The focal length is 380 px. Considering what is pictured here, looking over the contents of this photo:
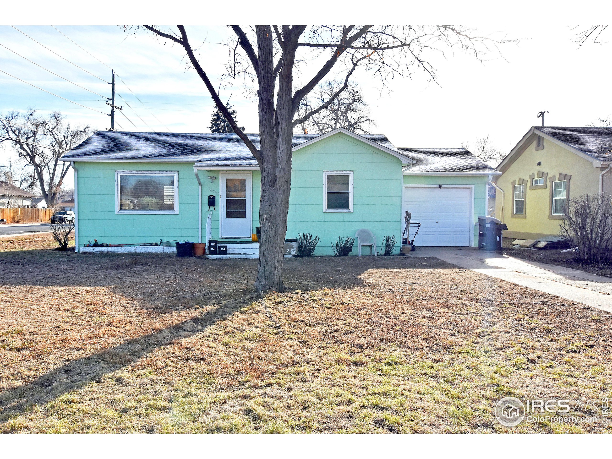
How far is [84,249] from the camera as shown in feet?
38.6

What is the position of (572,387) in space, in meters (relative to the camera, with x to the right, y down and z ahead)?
(2.08, 1.23, 3.00)

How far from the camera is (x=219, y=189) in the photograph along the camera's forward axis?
12.2m

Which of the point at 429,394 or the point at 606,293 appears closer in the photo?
the point at 429,394

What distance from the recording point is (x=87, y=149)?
483 inches

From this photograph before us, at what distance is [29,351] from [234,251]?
7371mm

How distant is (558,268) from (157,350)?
9.21 metres

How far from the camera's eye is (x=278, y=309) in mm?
5309

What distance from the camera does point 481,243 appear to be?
43.3ft

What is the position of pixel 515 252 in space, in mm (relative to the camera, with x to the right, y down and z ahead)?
(6936, 772, 12758)

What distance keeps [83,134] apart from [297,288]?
160 ft

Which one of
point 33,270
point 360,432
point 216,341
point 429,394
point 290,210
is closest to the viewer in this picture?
point 360,432

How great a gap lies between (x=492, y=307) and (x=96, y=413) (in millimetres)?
4827

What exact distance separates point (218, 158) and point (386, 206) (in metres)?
5.46

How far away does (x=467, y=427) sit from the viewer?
2.48m

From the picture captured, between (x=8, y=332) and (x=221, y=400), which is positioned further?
(x=8, y=332)

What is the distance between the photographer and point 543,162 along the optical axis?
52.4ft

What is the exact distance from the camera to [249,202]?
482 inches

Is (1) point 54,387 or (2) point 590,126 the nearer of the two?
(1) point 54,387

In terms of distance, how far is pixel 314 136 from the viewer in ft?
43.3

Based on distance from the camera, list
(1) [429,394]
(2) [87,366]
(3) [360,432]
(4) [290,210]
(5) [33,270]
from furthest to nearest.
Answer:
(4) [290,210]
(5) [33,270]
(2) [87,366]
(1) [429,394]
(3) [360,432]

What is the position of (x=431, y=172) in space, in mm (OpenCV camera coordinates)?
(4396, -1983, 13445)

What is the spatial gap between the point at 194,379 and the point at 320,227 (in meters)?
8.87
